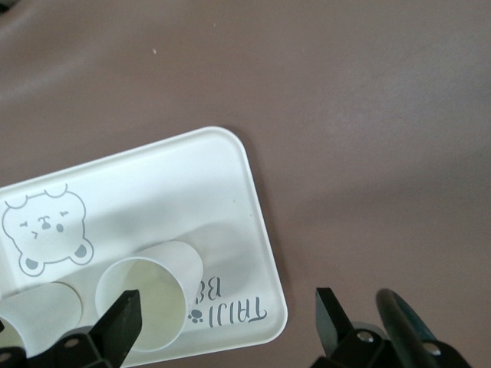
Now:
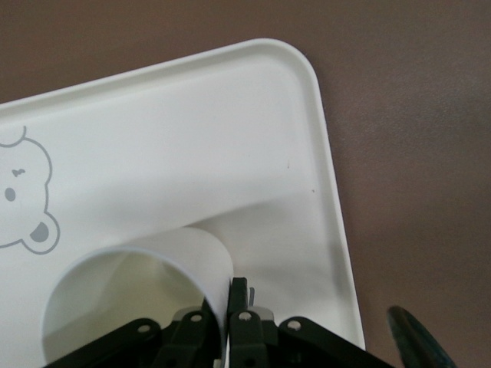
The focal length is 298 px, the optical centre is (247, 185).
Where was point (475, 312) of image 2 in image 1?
[353, 282]
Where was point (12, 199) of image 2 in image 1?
[61, 231]
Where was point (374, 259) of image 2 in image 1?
[291, 254]
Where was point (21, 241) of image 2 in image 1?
[69, 258]
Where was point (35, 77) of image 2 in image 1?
[70, 152]
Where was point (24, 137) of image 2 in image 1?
[66, 191]
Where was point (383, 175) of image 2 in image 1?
[292, 202]
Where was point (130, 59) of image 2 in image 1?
[130, 138]
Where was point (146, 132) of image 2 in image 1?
[144, 184]
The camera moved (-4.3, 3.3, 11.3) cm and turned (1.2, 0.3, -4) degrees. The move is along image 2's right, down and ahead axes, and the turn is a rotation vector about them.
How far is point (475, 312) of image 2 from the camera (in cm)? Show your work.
In image 1: (353, 282)
Lens distortion: small
Without the rotation = (353, 282) rotated by (-1.2, -0.3, 4) degrees = (345, 296)
Disparity in x = 345 - 475 = -130 px
Pixels from centre = 345 - 247 = 98 px
Depth = (focal length * move right - pixels from centre * move ahead) / disparity = (298 * (-4.3) - 98 * 11.3) / (-130) = (-1281.4 - 1107.4) / (-130) = -2388.8 / (-130) = 18.4 cm
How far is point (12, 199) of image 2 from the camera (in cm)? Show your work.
In image 1: (61, 231)
Lens distortion: small
Without the rotation = (61, 231) rotated by (-1.2, -0.3, 4) degrees = (55, 224)
Disparity in x = 55 - 12 = 43 px
Pixels from centre = 55 - 247 = -192 px
Depth = (focal length * move right - pixels from centre * move ahead) / disparity = (298 * (-4.3) - (-192) * 11.3) / 43 = (-1281.4 - (-2169.6)) / 43 = 888.2 / 43 = 20.7 cm
